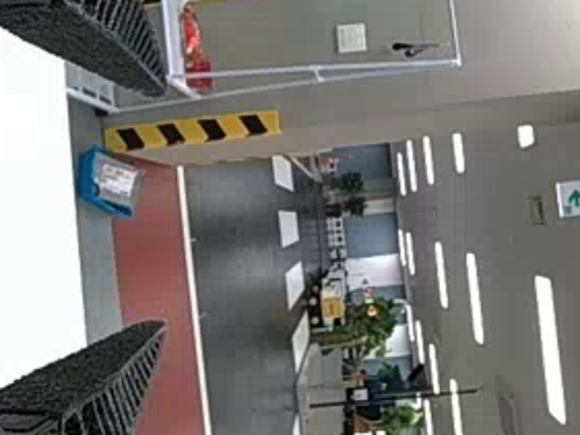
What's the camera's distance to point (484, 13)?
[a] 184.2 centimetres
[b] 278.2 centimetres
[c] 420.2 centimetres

[a] 184.2 centimetres

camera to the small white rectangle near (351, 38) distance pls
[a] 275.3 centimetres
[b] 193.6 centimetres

[b] 193.6 centimetres

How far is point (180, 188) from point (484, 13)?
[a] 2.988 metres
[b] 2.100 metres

[b] 2.100 metres

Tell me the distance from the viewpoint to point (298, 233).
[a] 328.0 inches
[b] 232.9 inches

[a] 328.0 inches

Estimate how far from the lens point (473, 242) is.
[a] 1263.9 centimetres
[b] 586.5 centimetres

[b] 586.5 centimetres

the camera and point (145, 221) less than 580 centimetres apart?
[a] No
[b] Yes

[b] Yes

